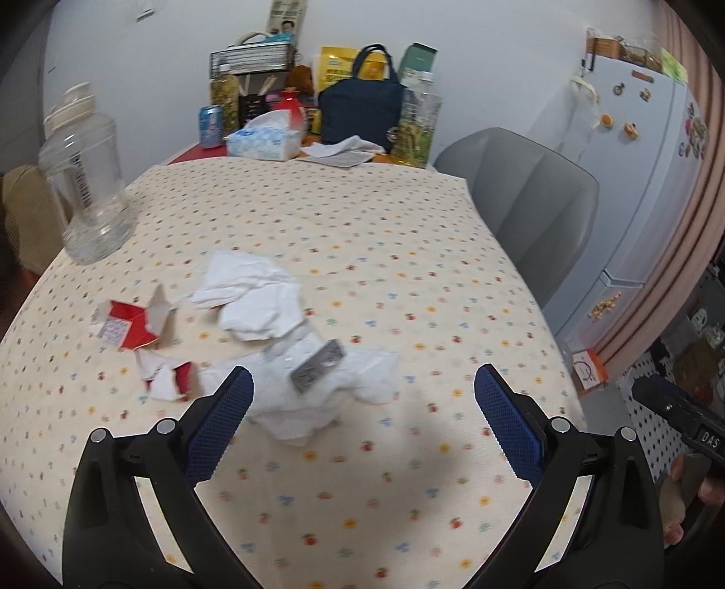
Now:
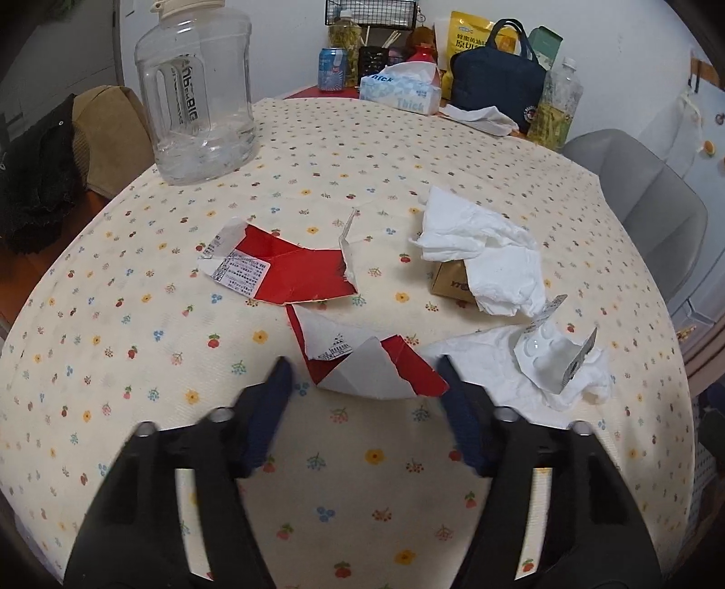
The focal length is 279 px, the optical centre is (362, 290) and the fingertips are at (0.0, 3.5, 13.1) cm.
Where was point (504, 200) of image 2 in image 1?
[321, 235]
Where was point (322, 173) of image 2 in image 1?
[173, 244]
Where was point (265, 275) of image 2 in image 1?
[128, 330]
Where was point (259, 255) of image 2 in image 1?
[125, 317]
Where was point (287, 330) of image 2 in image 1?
[136, 365]
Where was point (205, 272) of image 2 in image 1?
[94, 333]
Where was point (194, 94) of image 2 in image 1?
[82, 191]
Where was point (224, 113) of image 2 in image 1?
[106, 199]
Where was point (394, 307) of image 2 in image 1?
[199, 343]
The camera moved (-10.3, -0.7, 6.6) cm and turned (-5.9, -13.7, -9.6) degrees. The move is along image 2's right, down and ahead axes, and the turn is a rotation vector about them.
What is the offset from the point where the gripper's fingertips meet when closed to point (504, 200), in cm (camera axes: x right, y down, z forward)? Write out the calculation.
Same point in image 1: (321, 235)
Lens distortion: too large to triangulate
Depth ~ 24.7 cm
Right of the camera ~ 14.5 cm
Down from the camera ~ -9.1 cm
Offset = (right, down, depth) - fingertips = (14.5, -9.1, 24.7) - (0.0, 3.5, 13.1) = (14.5, -12.6, 11.6) cm
Would the fingertips close on that exact spot? no
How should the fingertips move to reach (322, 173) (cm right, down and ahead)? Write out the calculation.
Same point in image 1: (173, 244)
Lens distortion: too large to triangulate
Depth ~ 24.3 cm
Right of the camera ~ -3.7 cm
Down from the camera ~ -10.9 cm
Offset = (right, down, depth) - fingertips = (-3.7, -10.9, 24.3) - (0.0, 3.5, 13.1) = (-3.7, -14.4, 11.2) cm
Would the fingertips close on that exact spot? no
